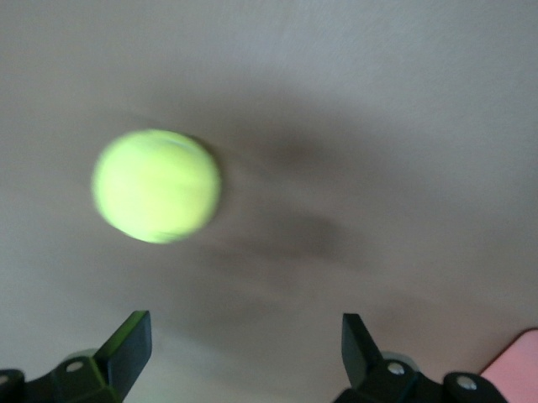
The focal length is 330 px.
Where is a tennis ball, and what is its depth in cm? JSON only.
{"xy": [155, 180], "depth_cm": 20.3}
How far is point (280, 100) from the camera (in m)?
0.196
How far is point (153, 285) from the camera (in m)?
0.262
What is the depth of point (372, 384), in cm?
9.7
